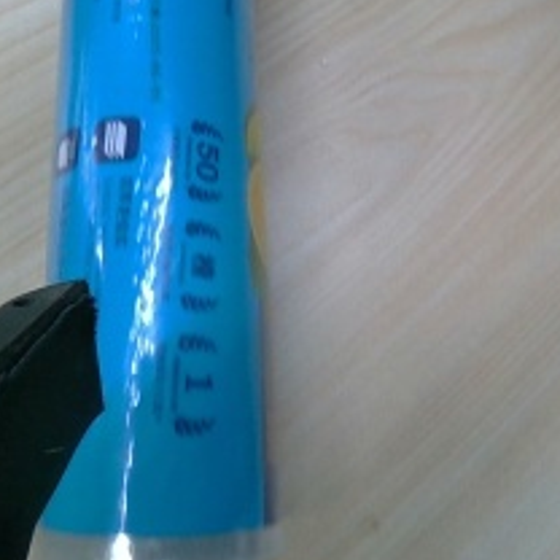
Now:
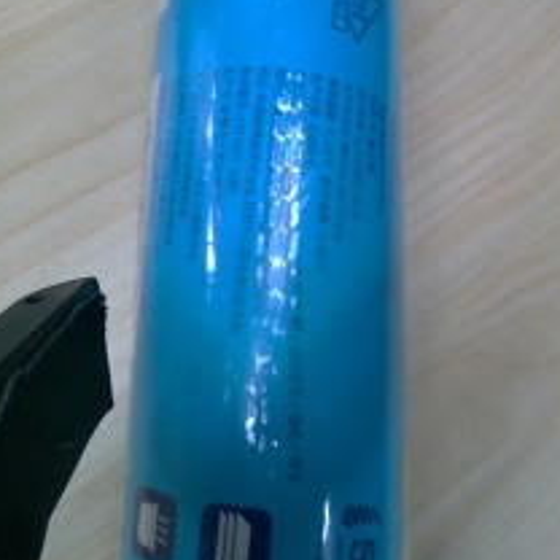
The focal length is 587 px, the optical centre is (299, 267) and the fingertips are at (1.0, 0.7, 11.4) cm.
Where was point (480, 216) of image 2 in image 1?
[341, 35]
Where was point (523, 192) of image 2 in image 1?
[375, 17]
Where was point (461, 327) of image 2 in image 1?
[330, 111]
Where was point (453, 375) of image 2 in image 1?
[325, 145]
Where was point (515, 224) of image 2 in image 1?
[369, 40]
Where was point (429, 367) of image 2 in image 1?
[305, 140]
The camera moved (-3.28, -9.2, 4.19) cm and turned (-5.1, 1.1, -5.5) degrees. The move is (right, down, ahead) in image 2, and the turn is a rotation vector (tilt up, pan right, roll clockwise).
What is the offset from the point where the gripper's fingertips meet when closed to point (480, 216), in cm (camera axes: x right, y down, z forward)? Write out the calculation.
In image 1: (341, 35)
Lens distortion: small
With the camera's turn undone = (341, 35) rotated by (5.1, -1.1, 5.5) degrees = (357, -22)
Disparity in y = -22 - 216 = -238 px
Pixels from centre = -22 - 267 = -289 px
Depth = (focal length * move down - pixels from centre * move ahead) / disparity = (587 * (-9.2) - (-289) * 4.19) / (-238) = (-5400.4 - (-1210.91)) / (-238) = -4189.49 / (-238) = 17.6 cm
Right of the camera = (x - centre x) * depth / focal length = (480 - 299) * 17.6 / 587 = 5.4 cm
Down from the camera = (y - centre y) * depth / focal length = (216 - 267) * 17.6 / 587 = -1.5 cm
From the fingertips = (right, down, depth) - fingertips = (5.4, -1.5, 17.6) - (1.0, 0.7, 11.4) = (4.4, -2.2, 6.2) cm
Between the fingers? no
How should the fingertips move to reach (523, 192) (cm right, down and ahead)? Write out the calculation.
In image 1: (375, 17)
Lens distortion: small
With the camera's turn undone = (375, 17) rotated by (5.1, -1.1, 5.5) degrees = (394, -38)
Disparity in y = -38 - 192 = -230 px
Pixels from centre = -38 - 267 = -305 px
Depth = (focal length * move down - pixels from centre * move ahead) / disparity = (587 * (-9.2) - (-305) * 4.19) / (-230) = (-5400.4 - (-1277.95)) / (-230) = -4122.45 / (-230) = 17.9 cm
Right of the camera = (x - centre x) * depth / focal length = (523 - 299) * 17.9 / 587 = 6.8 cm
Down from the camera = (y - centre y) * depth / focal length = (192 - 267) * 17.9 / 587 = -2.3 cm
From the fingertips = (right, down, depth) - fingertips = (6.8, -2.3, 17.9) - (1.0, 0.7, 11.4) = (5.8, -3.0, 6.5) cm
Between the fingers? no
